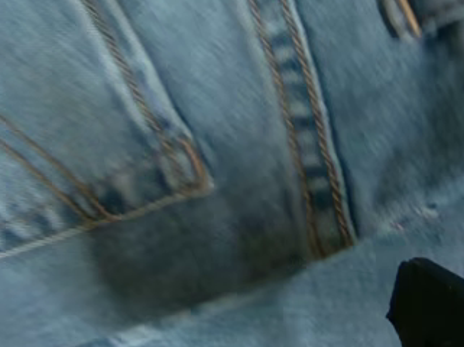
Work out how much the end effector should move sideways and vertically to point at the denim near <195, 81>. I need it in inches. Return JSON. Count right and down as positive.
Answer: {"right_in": 0.1, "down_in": -1.1}
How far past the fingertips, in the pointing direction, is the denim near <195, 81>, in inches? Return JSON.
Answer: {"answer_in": 1.6}
